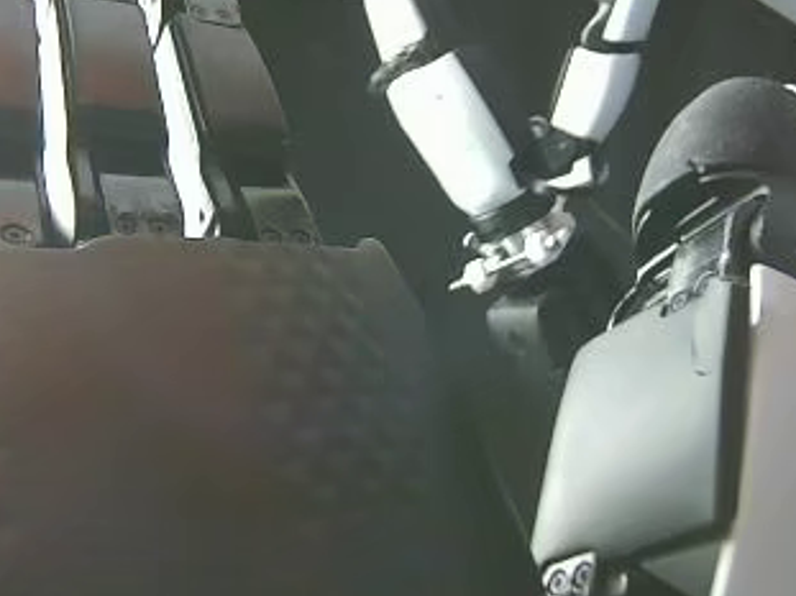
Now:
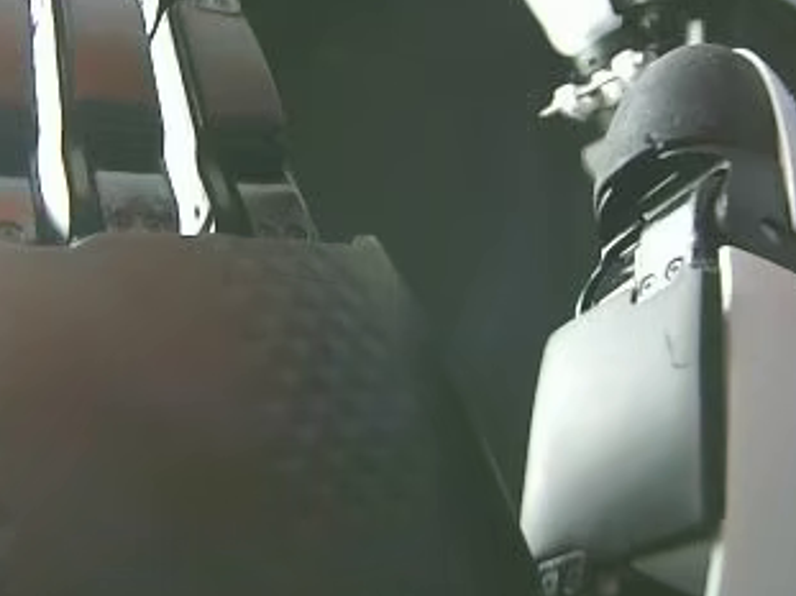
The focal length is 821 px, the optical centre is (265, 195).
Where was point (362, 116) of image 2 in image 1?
[345, 111]
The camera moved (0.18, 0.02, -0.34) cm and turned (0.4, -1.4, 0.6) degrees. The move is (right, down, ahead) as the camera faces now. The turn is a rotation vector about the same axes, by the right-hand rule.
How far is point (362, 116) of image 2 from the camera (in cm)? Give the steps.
In image 1: (345, 111)
Lens distortion: small
Corrected for the turn = (345, 111) rotated by (-0.4, 1.4, -0.6) degrees = (364, 116)
Disparity in x = 364 - 362 = 2 px, too small to triangulate
Estimated depth ≈ 74.5 cm
